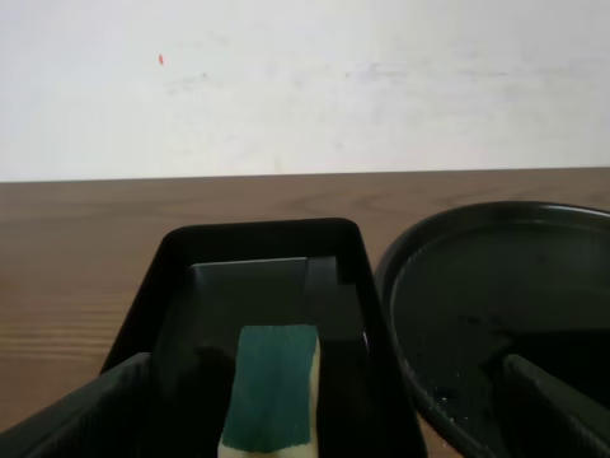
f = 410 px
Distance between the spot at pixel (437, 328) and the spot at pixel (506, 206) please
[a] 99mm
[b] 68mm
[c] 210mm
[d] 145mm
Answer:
[c]
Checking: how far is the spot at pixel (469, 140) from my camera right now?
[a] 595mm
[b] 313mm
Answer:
[a]
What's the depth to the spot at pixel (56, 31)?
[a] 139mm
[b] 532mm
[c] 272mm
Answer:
[b]
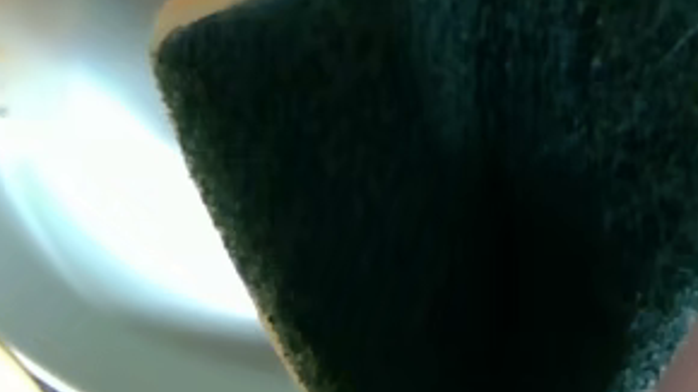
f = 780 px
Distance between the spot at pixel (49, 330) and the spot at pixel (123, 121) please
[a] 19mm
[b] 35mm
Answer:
[b]
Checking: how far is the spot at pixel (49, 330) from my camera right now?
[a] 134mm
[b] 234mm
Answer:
[a]
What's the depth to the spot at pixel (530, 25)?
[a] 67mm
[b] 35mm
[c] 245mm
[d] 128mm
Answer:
[a]
